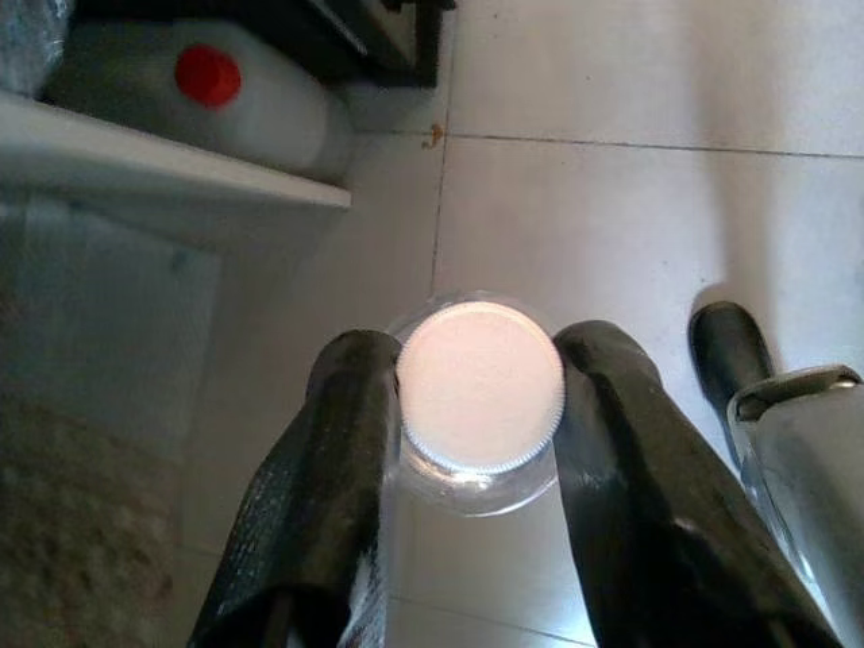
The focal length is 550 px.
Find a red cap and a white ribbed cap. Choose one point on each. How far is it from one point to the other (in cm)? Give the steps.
Red cap: at (204, 88), depth ≈ 43.5 cm
White ribbed cap: at (479, 385), depth ≈ 9.0 cm
Gap across the image ≈ 27.6 cm
Depth gap = 43.5 - 9.0 = 34.5 cm
Straight-line distance = √(gap across the image² + depth gap²) = √(27.6² + 34.5²) = 44.2 cm
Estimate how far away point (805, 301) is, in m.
0.55
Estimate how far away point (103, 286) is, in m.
0.79
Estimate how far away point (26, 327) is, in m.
0.81
